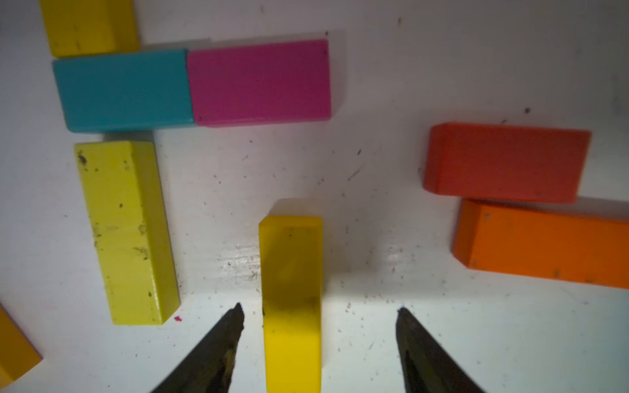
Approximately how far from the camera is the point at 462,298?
122mm

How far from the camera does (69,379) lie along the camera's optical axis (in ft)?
0.467

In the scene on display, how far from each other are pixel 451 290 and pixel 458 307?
1.1cm

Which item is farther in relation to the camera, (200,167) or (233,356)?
(200,167)

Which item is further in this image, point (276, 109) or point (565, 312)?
point (565, 312)

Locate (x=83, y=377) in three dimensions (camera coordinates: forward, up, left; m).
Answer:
(0.142, -0.110, 0.148)

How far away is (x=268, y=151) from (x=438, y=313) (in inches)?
4.94

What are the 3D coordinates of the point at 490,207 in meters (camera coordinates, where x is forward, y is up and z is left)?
(0.099, -0.005, -0.079)

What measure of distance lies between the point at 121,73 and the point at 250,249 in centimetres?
9.4

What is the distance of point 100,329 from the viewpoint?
0.443 ft

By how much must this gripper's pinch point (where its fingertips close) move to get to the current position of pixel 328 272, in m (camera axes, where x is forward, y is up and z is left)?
(0.028, 0.010, -0.008)

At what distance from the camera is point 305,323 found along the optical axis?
0.355ft

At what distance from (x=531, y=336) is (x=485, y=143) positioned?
11.1cm

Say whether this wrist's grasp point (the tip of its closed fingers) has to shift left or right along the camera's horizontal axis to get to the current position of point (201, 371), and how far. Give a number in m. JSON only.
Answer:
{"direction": "left", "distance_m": 0.033}

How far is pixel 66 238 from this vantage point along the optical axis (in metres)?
0.125

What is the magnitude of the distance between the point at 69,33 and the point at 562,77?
0.216 m

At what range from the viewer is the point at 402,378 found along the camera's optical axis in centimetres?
13.3

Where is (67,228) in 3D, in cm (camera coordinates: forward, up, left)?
(12.3, -1.7, 13.8)

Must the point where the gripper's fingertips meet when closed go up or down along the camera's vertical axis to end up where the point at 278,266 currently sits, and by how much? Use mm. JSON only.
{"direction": "up", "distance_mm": 20}

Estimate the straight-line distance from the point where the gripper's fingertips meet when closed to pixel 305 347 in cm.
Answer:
2.6

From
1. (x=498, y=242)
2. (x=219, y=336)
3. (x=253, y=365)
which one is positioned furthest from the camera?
(x=253, y=365)

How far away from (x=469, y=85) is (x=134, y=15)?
15.8cm

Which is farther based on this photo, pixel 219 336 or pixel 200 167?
pixel 200 167

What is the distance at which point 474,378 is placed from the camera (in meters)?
0.130

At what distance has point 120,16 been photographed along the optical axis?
0.312 feet

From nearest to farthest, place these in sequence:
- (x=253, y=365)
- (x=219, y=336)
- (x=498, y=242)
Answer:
(x=219, y=336) → (x=498, y=242) → (x=253, y=365)

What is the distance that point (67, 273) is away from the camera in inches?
5.06
